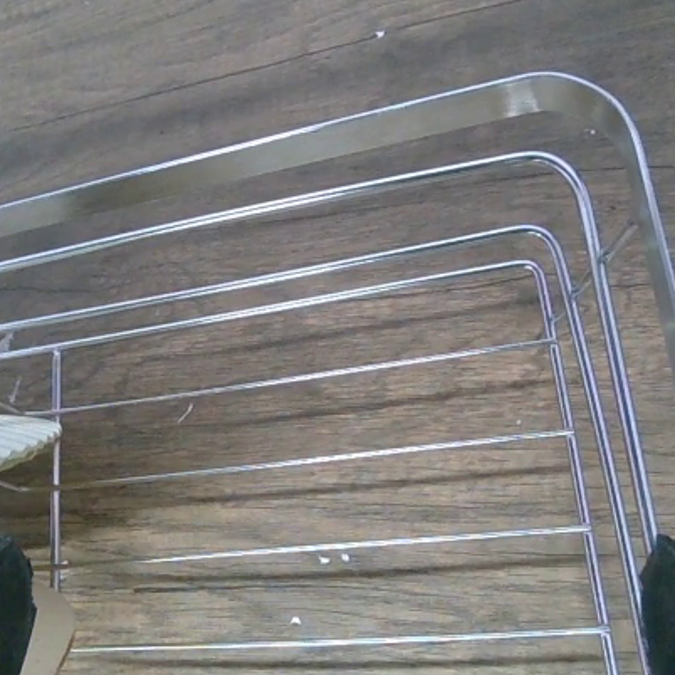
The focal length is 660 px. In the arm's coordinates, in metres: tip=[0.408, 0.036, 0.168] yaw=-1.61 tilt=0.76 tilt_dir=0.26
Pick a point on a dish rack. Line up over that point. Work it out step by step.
Dish rack: pixel (420, 630)
Where the gripper would land: (450, 547)
Error right in the image ≈ -0.012 m
Error up in the image ≈ -0.028 m
Image right, in the arm's axes = (cos(yaw), sin(yaw)) = (cos(-1.61), sin(-1.61)) = (-0.039, -0.999)
Image up, in the arm's axes = (-sin(yaw), cos(yaw)) = (0.999, -0.039)
Move = error right × image right + error up × image up = -0.012 × (-0.039, -0.999) + (-0.028) × (0.999, -0.039) = (-0.028, 0.013) m
New position = tip + move = (0.408, 0.036) + (-0.028, 0.013) = (0.380, 0.049) m
Length of the move = √((-0.028)² + 0.013²) = 0.031 m
Lined up to begin with (within 0.02 m)? 0.031 ≥ 0.02, so no
